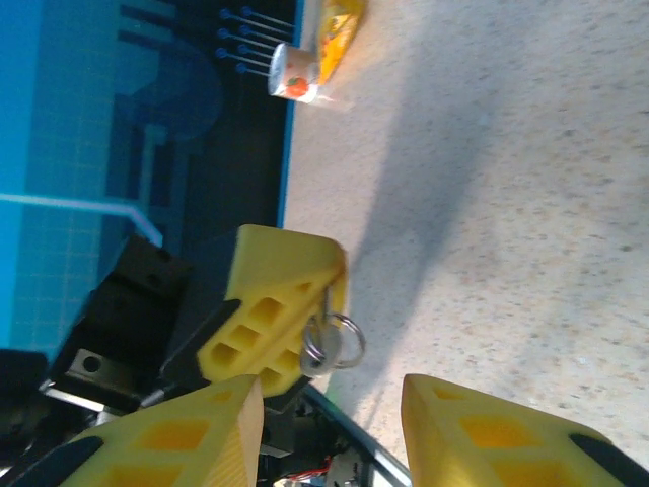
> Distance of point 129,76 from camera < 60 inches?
yep
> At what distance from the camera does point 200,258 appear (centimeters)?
16.5 centimeters
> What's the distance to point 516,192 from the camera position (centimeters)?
25.7 centimeters
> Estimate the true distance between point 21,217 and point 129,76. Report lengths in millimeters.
288 millimeters
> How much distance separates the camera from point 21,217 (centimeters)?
61.2 centimeters
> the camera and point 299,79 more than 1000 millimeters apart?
nope
